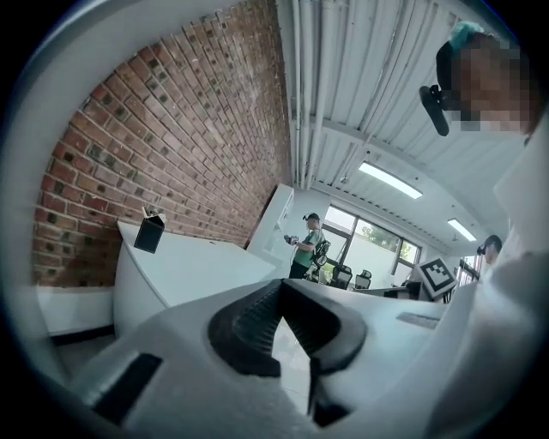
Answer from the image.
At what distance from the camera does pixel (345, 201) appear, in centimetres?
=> Around 314.6 cm.
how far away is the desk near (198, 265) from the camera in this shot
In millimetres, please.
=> Its depth is about 550 mm.
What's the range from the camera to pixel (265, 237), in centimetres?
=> Roughly 198.8 cm from the viewpoint.
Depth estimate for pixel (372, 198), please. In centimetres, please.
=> 280.0 cm.
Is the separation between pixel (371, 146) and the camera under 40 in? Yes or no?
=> no
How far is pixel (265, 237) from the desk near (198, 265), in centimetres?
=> They're about 145.4 cm apart.
